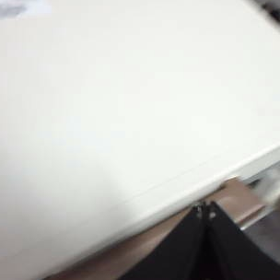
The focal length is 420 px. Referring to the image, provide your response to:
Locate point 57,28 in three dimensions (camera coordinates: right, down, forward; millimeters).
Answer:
(-58, -80, 312)

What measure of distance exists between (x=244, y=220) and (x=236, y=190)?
0.02m

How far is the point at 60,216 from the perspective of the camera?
219mm

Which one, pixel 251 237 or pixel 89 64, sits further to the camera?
pixel 251 237

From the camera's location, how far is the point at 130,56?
0.31 m

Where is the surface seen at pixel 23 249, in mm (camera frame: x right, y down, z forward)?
(-53, 50, 206)

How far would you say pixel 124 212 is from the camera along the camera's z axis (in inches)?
8.87

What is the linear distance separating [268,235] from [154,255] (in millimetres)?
408

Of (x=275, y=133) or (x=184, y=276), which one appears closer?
(x=184, y=276)

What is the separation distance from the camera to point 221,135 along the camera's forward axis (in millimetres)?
270

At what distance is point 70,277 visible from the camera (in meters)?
0.21

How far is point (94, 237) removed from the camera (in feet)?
0.70

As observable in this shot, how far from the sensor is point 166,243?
10.2cm

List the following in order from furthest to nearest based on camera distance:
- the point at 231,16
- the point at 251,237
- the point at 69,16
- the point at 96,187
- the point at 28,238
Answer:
the point at 251,237
the point at 231,16
the point at 69,16
the point at 96,187
the point at 28,238

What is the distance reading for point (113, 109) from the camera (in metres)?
0.27

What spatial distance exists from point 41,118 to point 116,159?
0.166 feet

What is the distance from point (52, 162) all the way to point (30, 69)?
0.245ft
